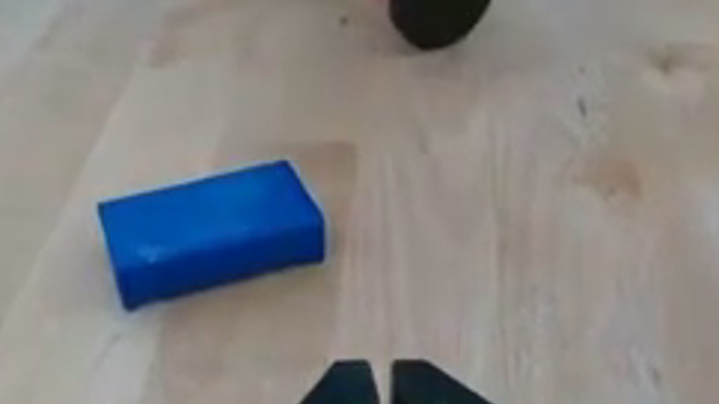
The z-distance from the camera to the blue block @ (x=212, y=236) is 10.9 inches.
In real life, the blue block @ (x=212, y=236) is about 2.4 inches long.
